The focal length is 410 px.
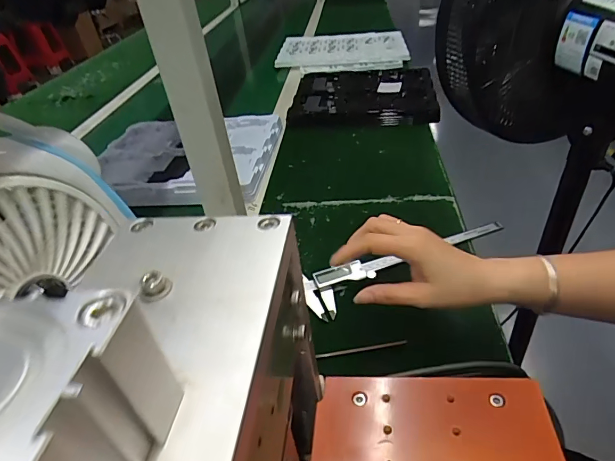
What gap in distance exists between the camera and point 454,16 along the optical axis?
56.6cm

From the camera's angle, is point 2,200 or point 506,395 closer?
point 506,395

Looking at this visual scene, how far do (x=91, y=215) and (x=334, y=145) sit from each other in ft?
1.601

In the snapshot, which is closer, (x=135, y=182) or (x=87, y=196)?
(x=87, y=196)

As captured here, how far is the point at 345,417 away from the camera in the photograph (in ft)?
0.827

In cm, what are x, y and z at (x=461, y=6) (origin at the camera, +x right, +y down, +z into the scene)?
(20.9, -30.3, 54.3)

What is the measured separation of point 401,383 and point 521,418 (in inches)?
2.87

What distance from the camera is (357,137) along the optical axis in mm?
814

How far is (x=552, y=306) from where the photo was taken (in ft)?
1.205

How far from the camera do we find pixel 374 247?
36.0 centimetres

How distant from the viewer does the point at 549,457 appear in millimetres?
217

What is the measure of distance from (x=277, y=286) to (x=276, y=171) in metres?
0.578

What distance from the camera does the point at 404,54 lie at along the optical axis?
1.179 metres

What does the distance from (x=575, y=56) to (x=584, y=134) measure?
0.115m

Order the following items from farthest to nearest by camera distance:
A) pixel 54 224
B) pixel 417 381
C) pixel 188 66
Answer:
pixel 188 66, pixel 54 224, pixel 417 381

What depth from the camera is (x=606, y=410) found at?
2.394 ft

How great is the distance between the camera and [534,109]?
540 mm

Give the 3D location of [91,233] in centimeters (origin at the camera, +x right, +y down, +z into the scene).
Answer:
(-18.0, 0.3, 36.4)

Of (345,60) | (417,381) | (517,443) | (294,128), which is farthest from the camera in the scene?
(345,60)

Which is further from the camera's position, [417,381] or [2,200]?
[2,200]

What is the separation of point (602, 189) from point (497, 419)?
490mm

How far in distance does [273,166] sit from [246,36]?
5.933ft

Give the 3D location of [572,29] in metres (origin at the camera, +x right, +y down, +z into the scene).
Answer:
(0.324, -0.246, 0.480)
